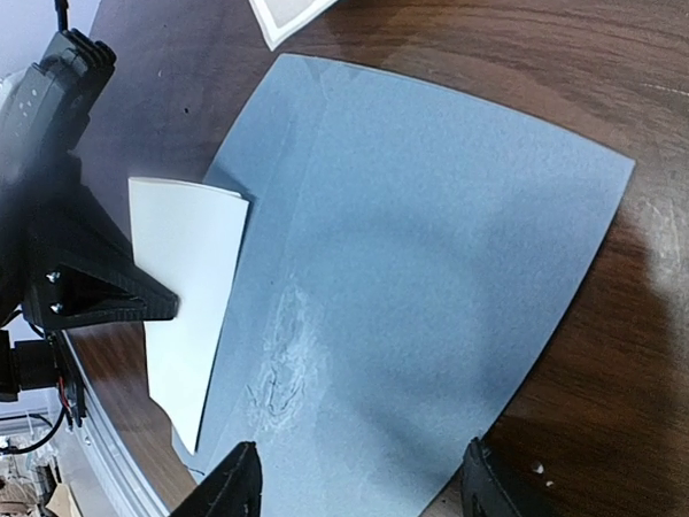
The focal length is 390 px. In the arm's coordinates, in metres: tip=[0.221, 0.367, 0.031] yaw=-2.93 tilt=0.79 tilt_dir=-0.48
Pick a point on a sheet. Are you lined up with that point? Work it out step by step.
Sheet: at (430, 222)
Where the gripper would land if lowered straight down: (399, 442)
Offset right in the picture ~ 0.011 m
Offset up in the picture ~ 0.063 m
Picture right, in the arm's axes = (cos(yaw), sin(yaw)) = (cos(-2.93), sin(-2.93)) = (-0.978, -0.210)
Picture up, in the arm's axes = (-sin(yaw), cos(yaw)) = (0.210, -0.978)
Move = offset right * picture right + offset up * picture up = 0.011 * (-0.978, -0.210) + 0.063 * (0.210, -0.978) = (0.002, -0.064) m
Goal = tip + move = (0.221, 0.367) + (0.002, -0.064) = (0.223, 0.303) m
Length of the move = sqrt(0.002**2 + (-0.064)**2) = 0.064 m
Lined up (within 0.02 m)? 0.064 >= 0.02, so no
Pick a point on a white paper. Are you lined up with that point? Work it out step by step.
White paper: at (186, 224)
Where the gripper would land if lowered straight down: (399, 442)
Offset right in the picture ~ -0.088 m
Offset up in the picture ~ 0.072 m
Picture right, in the arm's axes = (cos(yaw), sin(yaw)) = (cos(-2.93), sin(-2.93)) = (-0.978, -0.210)
Picture up, in the arm's axes = (-sin(yaw), cos(yaw)) = (0.210, -0.978)
Move = offset right * picture right + offset up * picture up = -0.088 * (-0.978, -0.210) + 0.072 * (0.210, -0.978) = (0.101, -0.052) m
Goal = tip + move = (0.221, 0.367) + (0.101, -0.052) = (0.322, 0.315) m
Length of the move = sqrt(0.101**2 + (-0.052)**2) = 0.114 m
Lined up (within 0.02 m)? 0.114 >= 0.02, so no
